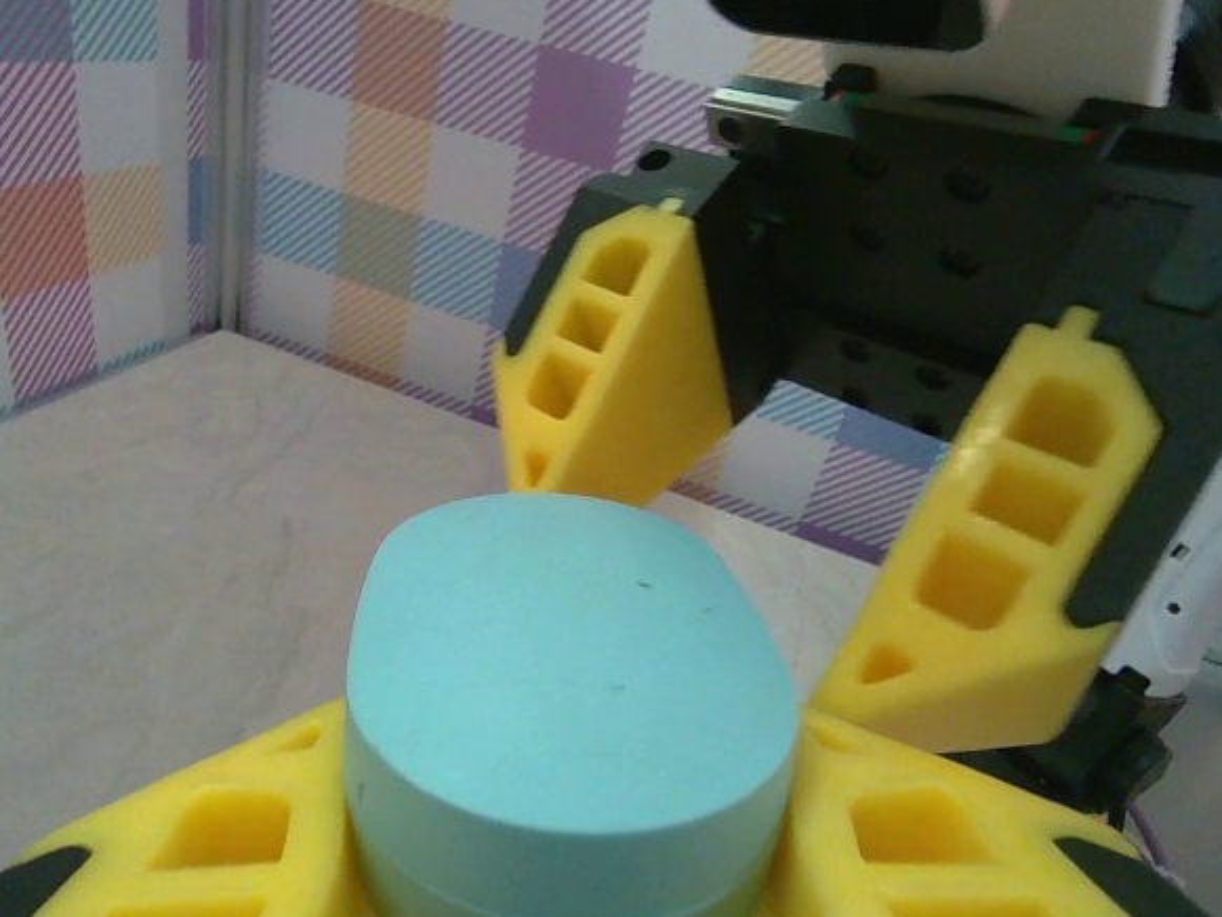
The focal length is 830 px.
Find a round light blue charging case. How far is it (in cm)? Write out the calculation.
Location: (575, 703)
Edges: (350, 719), (798, 719)
Size in the image = 798 - 350 = 448 px
Real size: about 3.6 cm
Depth = focal length * real size / size in the image = 830 * 3.6 / 448 = 6.7 cm
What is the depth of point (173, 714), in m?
0.45
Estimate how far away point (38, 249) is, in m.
0.67
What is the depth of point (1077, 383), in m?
0.10
